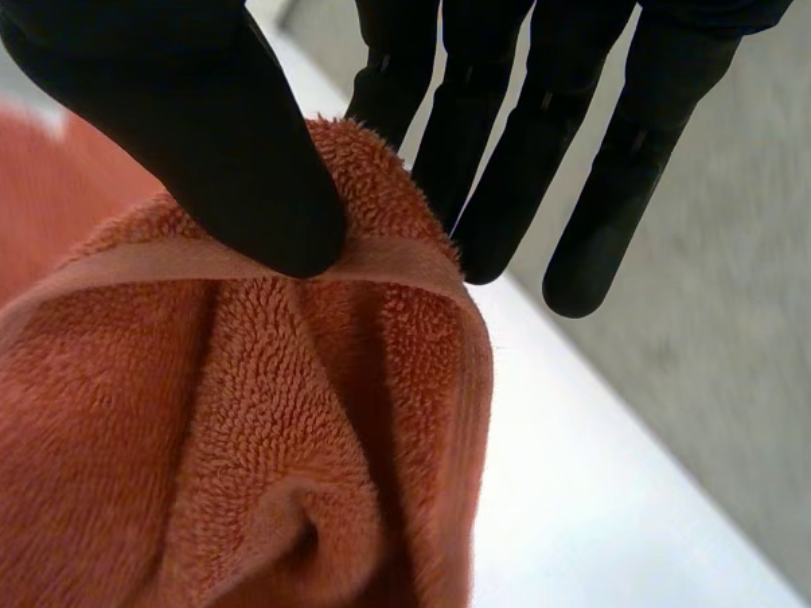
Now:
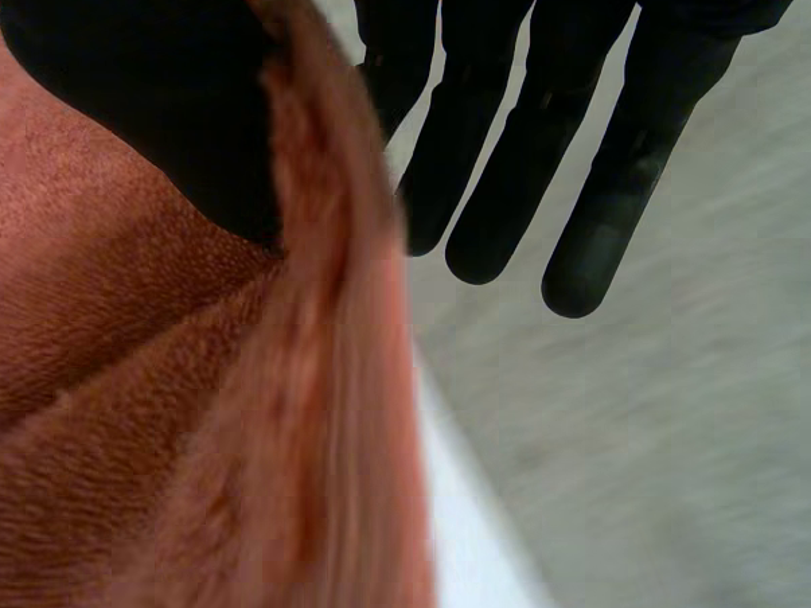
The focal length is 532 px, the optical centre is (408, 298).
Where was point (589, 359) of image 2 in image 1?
[698, 253]
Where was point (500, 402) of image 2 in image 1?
[616, 312]
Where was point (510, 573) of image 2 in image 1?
[659, 463]
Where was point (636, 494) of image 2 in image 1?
[769, 369]
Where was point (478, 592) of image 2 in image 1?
[638, 479]
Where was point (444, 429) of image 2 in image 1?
[566, 348]
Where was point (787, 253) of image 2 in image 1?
out of view
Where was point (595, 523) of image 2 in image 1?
[732, 405]
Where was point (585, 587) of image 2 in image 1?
[732, 465]
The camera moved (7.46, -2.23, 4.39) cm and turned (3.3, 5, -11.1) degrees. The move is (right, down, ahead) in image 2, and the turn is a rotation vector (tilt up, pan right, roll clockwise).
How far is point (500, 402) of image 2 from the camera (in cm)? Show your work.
In image 1: (616, 312)
Lens distortion: small
Corrected for the turn = (616, 312) rotated by (-3.3, -5, 11.1) degrees = (556, 376)
Disparity in x = 556 - 500 = 56 px
Pixels from centre = 556 - 408 = 148 px
Depth = (focal length * move right - pixels from centre * move ahead) / disparity = (532 * 7.46 - 148 * 4.39) / 56 = (3968.72 - 649.72) / 56 = 3319 / 56 = 59.3 cm
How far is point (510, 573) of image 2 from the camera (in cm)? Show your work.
In image 1: (659, 463)
Lens distortion: small
Corrected for the turn = (659, 463) rotated by (-3.3, -5, 11.1) degrees = (571, 532)
Disparity in x = 571 - 510 = 61 px
Pixels from centre = 571 - 408 = 163 px
Depth = (focal length * move right - pixels from centre * move ahead) / disparity = (532 * 7.46 - 163 * 4.39) / 61 = (3968.72 - 715.57) / 61 = 3253.15 / 61 = 53.3 cm
